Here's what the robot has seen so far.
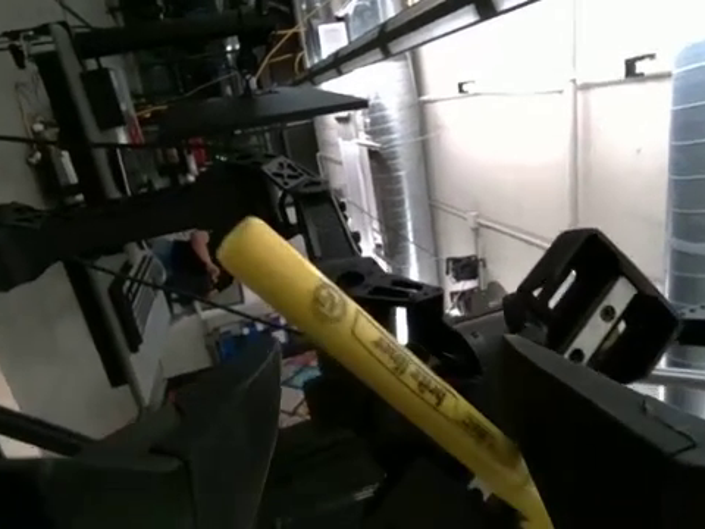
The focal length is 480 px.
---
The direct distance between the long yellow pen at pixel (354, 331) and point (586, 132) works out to 2.82 meters.
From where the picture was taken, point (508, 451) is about 0.10 meters away.
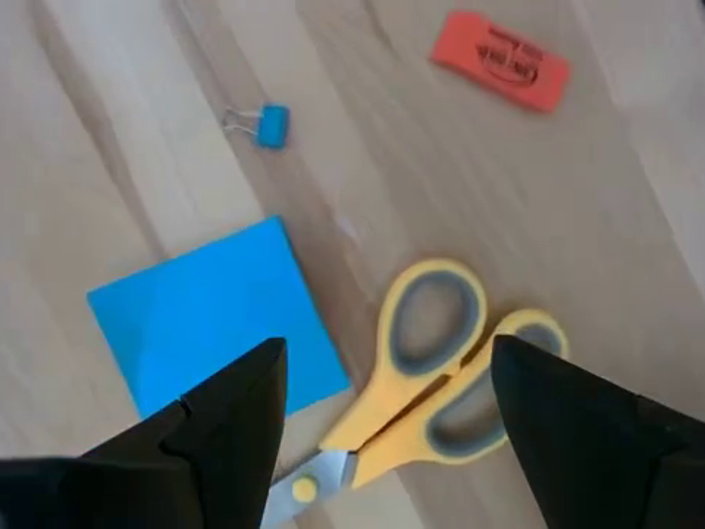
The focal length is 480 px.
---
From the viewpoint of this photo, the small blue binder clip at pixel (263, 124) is 0.17 meters away.
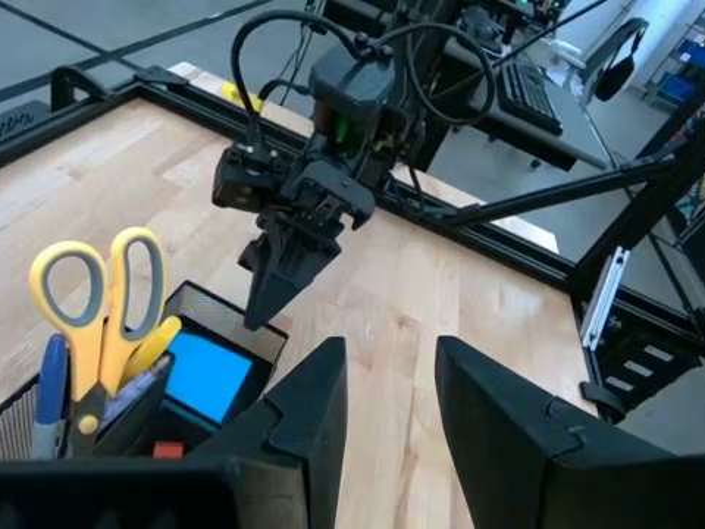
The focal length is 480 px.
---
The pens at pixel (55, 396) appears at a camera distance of 0.25 meters.
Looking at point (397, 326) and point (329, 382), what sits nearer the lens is point (329, 382).
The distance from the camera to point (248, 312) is 0.35 meters.
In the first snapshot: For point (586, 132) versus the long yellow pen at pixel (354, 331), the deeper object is point (586, 132).
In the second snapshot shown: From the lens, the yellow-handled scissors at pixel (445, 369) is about 0.17 meters away.
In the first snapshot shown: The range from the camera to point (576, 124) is 2.56 meters.
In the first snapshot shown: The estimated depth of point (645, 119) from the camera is 2.18 meters.
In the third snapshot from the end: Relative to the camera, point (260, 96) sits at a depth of 1.14 meters.
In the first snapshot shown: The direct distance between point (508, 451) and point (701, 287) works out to 1.99 meters.
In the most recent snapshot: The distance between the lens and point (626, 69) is 3.29 meters.
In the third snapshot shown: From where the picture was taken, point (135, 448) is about 0.32 meters away.
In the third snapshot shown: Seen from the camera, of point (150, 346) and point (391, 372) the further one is point (391, 372).
